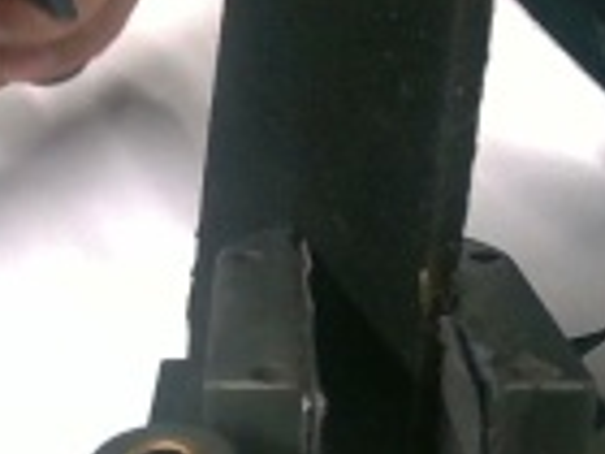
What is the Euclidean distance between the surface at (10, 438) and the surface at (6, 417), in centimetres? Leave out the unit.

0.7

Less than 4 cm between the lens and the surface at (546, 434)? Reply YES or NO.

NO

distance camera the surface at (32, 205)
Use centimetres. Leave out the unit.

26.2

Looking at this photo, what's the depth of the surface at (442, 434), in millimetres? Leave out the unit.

81

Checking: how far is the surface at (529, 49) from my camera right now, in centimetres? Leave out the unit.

20.9

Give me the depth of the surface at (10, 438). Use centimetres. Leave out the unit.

21.0

